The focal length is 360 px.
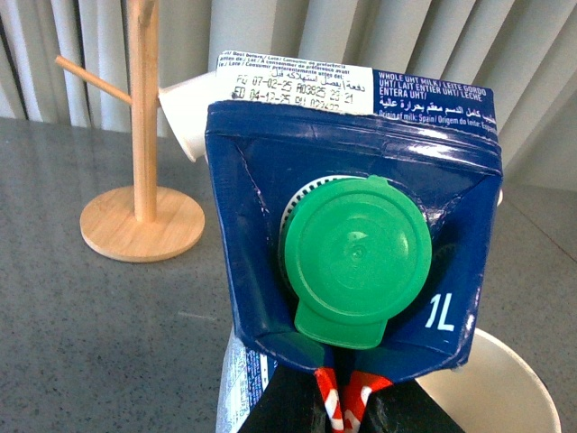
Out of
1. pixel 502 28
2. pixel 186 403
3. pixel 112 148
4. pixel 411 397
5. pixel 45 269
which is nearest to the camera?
pixel 411 397

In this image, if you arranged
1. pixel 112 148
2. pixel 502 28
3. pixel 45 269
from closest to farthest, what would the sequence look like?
pixel 45 269, pixel 112 148, pixel 502 28

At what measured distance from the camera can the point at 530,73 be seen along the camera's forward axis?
1.951ft

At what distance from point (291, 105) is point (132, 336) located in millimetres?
270

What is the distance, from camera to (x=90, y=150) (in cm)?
50.6

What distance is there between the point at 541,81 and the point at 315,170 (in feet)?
2.45

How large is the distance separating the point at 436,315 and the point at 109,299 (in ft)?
1.01

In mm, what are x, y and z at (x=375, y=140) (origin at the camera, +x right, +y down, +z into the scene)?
(20, -19, 82)

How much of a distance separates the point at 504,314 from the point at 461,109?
1.380ft

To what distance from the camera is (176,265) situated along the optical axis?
0.36 m

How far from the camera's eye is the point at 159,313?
31.3 centimetres

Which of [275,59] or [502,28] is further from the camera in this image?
[502,28]

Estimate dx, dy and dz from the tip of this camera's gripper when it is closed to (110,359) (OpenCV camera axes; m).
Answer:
(-0.144, 0.082, 0.168)

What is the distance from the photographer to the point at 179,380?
10.63 inches

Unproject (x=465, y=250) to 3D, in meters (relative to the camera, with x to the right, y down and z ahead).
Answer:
(0.038, 0.006, 0.076)

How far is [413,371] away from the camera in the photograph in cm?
6.7

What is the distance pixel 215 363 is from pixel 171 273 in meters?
0.11

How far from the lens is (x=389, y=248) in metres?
0.07

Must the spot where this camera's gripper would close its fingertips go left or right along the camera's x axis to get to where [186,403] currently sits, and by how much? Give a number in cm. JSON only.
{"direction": "left", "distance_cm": 8.3}

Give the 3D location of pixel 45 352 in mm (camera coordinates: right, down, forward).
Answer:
(-179, 96, 262)

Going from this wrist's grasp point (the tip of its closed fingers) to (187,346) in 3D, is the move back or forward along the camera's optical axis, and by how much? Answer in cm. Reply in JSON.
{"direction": "forward", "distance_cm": 19.2}

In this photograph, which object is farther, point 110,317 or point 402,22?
point 402,22

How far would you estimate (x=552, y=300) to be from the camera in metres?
0.47

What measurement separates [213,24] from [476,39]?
0.39 meters

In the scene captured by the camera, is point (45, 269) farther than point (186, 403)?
Yes

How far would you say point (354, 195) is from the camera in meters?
0.07

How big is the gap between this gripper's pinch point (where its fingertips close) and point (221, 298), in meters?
0.26
